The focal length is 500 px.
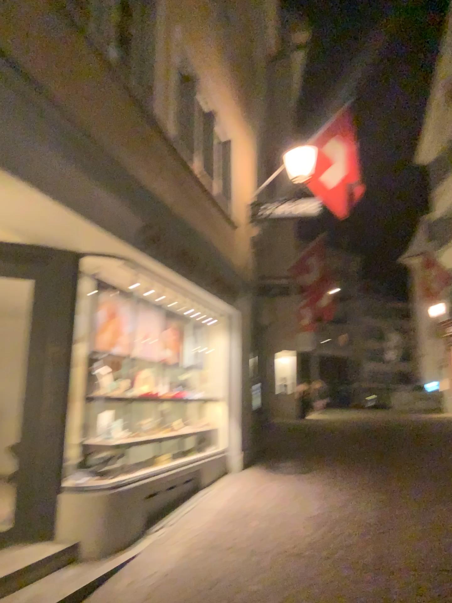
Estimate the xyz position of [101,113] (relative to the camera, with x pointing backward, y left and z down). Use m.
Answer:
(-4.15, 1.02, -1.50)

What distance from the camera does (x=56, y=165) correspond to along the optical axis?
137 inches

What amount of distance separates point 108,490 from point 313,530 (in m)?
1.91

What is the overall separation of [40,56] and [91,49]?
104 centimetres

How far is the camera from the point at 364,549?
4.20 metres

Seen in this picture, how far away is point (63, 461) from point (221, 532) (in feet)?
5.23

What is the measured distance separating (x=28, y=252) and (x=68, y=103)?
1.26 meters

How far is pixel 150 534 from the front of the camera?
454cm

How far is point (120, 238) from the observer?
434 cm

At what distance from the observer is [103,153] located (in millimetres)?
4164

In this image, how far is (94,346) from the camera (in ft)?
15.7

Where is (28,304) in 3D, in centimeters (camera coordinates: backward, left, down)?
(-416, 163, 7)

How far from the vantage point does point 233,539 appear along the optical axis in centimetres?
439

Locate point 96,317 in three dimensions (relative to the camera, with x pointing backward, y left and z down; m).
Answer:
(-4.87, 1.25, 0.22)

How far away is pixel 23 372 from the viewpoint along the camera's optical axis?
4.06m

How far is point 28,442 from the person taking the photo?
396 centimetres
